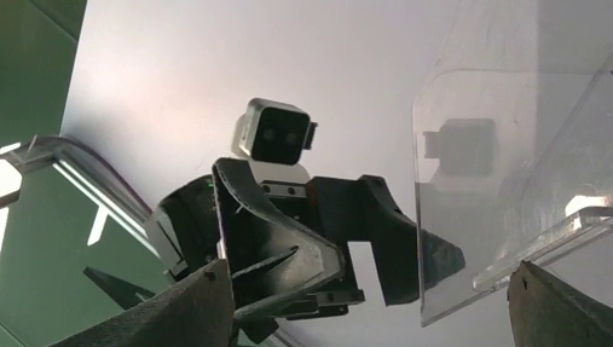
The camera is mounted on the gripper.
range to the point at (310, 207) - 37.4 centimeters
sensor-to-point at (275, 218) distance - 29.7 centimeters
camera-to-point at (183, 111) distance - 79.9 centimeters
